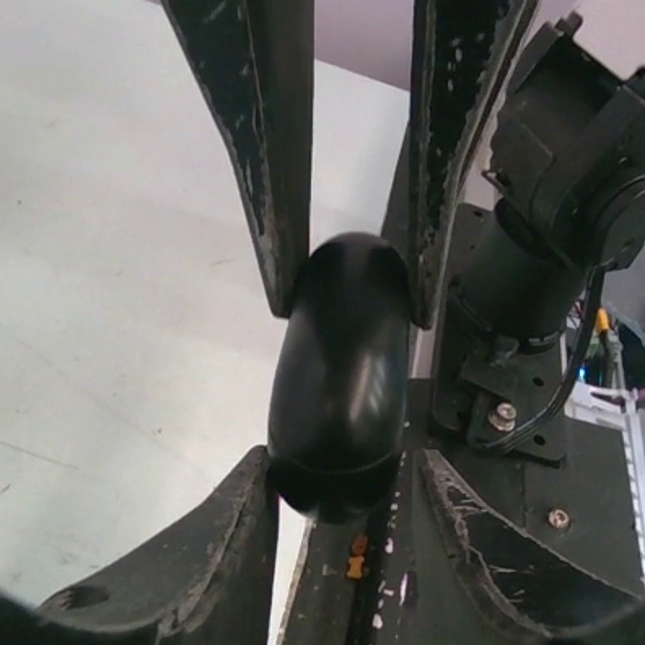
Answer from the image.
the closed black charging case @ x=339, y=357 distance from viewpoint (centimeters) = 12.6
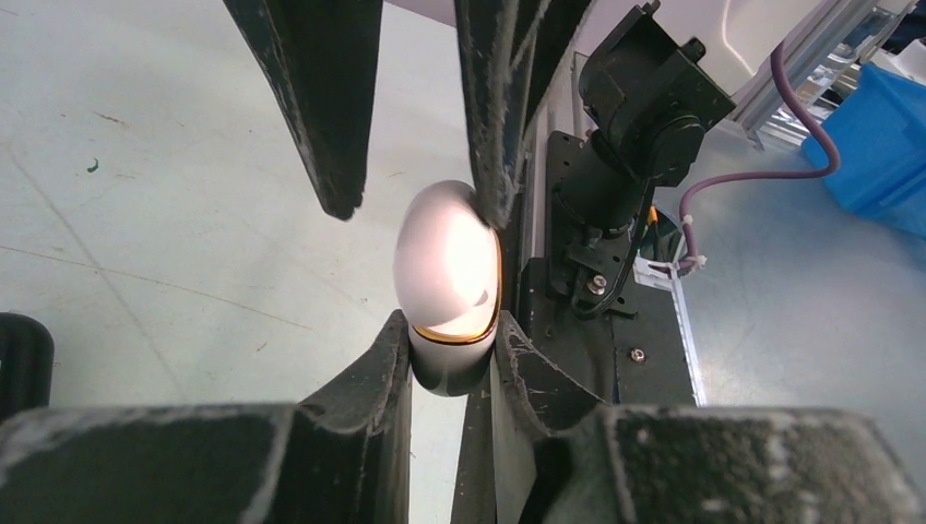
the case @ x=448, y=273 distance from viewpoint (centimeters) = 10.6
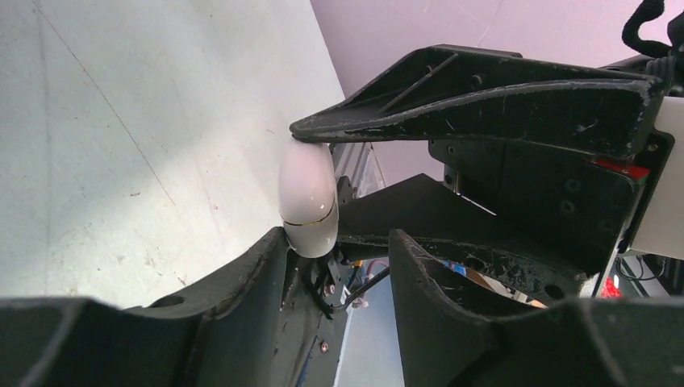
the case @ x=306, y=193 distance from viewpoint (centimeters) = 13.0
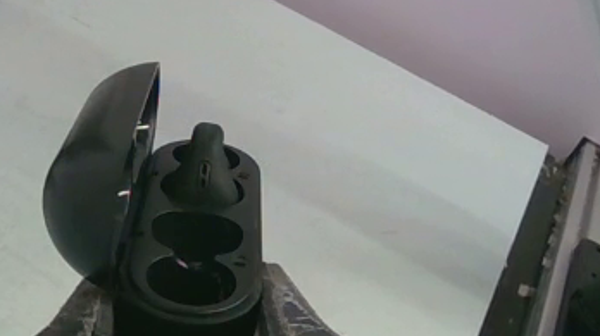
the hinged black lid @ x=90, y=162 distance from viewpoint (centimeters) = 12.0
